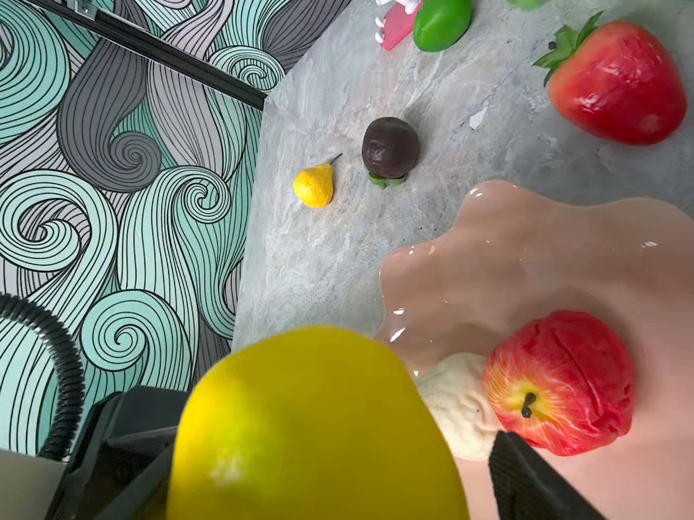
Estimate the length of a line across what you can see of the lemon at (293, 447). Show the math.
Physical size ≈ 5.3 cm
Endpoints: (174, 447), (447, 447)
Size in pixels = 447 - 174 = 273 px
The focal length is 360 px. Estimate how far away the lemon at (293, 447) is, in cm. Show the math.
Distance = focal length * physical size / size in pixels = 360 * 5.3 / 273 = 7.0 cm
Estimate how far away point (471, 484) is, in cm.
25.3
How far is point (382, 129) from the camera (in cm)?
36.1
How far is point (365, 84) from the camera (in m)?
0.501
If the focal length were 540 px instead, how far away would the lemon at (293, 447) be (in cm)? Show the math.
Distance = focal length * physical size / size in pixels = 540 * 5.3 / 273 = 10.5 cm
